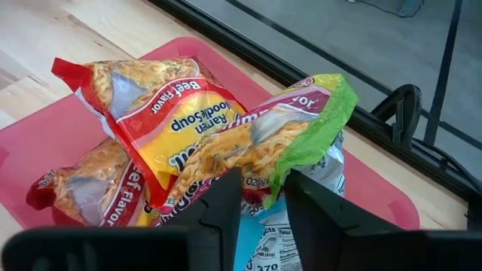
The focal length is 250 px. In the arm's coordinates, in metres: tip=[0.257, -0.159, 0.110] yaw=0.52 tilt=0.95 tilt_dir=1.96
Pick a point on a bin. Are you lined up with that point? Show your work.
Bin: pixel (45, 135)
Spot straight below the gripper: (264, 178)
Offset right in the picture: about -0.138 m
Offset up in the picture: about 0.049 m
Picture right, in the arm's axes = (cos(yaw), sin(yaw)) = (cos(0.52), sin(0.52)) = (0.868, 0.497)
Picture up, in the arm's axes = (-sin(yaw), cos(yaw)) = (-0.497, 0.868)
Move = offset right * picture right + offset up * picture up = -0.138 * (0.868, 0.497) + 0.049 * (-0.497, 0.868) = (-0.144, -0.026) m
New position = tip + move = (0.257, -0.159) + (-0.144, -0.026) = (0.113, -0.185) m
Length of the move = sqrt((-0.144)^2 + (-0.026)^2) = 0.146 m
Lined up (within 0.02 m)? 0.146 >= 0.02, so no
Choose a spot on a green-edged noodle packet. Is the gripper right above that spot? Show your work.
Green-edged noodle packet: pixel (302, 129)
Spot straight below the gripper: (264, 178)
Offset right in the picture: about 0.015 m
Offset up in the picture: about 0.019 m
Picture right, in the arm's axes = (cos(yaw), sin(yaw)) = (cos(0.52), sin(0.52)) = (0.868, 0.497)
Picture up, in the arm's axes = (-sin(yaw), cos(yaw)) = (-0.497, 0.868)
Move = offset right * picture right + offset up * picture up = 0.015 * (0.868, 0.497) + 0.019 * (-0.497, 0.868) = (0.004, 0.024) m
New position = tip + move = (0.257, -0.159) + (0.004, 0.024) = (0.261, -0.135) m
Length of the move = sqrt(0.004^2 + 0.024^2) = 0.024 m
Lined up (within 0.02 m)? 0.024 >= 0.02, so no
